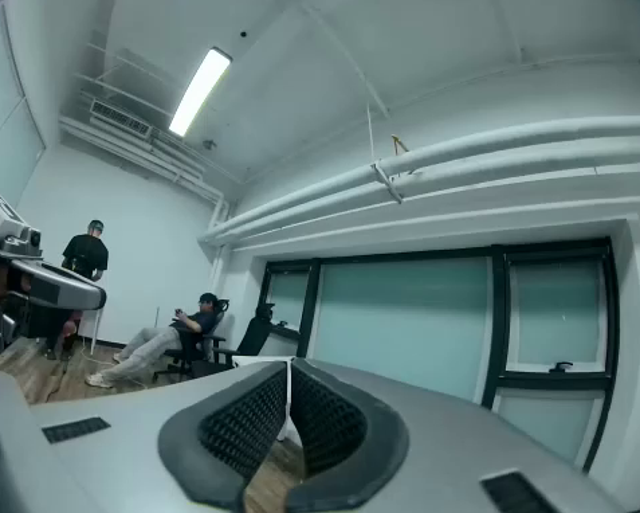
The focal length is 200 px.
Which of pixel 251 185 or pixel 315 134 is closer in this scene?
pixel 315 134

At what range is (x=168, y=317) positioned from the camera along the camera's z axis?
2.58 metres

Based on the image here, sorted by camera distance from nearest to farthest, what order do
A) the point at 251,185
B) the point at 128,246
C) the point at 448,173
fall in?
the point at 448,173
the point at 128,246
the point at 251,185

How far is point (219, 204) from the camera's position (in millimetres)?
3030

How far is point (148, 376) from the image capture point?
1.68 m

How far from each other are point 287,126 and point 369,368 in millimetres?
2818

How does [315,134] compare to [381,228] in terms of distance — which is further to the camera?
[315,134]

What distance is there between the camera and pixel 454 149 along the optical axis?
0.89 m

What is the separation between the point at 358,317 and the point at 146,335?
2511 mm

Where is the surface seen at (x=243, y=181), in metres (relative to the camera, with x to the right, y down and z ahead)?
(-1.331, -1.333, 3.304)

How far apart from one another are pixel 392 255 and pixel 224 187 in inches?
119.96

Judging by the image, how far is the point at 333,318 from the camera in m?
2.06

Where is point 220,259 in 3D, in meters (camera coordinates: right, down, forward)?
(-1.575, 0.051, 2.982)

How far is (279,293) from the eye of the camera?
2678 millimetres

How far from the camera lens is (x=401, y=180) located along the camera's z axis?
1251mm

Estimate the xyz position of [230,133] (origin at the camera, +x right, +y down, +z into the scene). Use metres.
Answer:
(-1.214, -1.734, 2.407)

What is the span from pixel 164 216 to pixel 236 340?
2.24m

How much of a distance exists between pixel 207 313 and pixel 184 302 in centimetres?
101.9

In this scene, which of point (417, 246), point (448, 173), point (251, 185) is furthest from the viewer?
point (251, 185)

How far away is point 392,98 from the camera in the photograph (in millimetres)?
1734

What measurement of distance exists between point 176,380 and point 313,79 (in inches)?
146.39

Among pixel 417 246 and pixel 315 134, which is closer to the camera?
pixel 417 246

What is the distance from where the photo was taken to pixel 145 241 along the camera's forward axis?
239.9 cm
